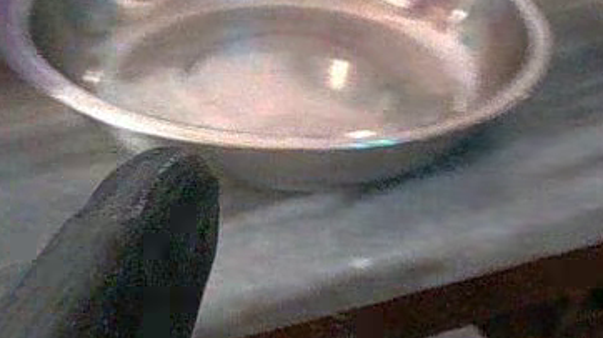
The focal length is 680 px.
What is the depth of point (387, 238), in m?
0.183
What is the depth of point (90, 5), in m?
0.219
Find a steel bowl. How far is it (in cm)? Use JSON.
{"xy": [285, 45], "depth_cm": 24.5}
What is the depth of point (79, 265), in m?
0.068
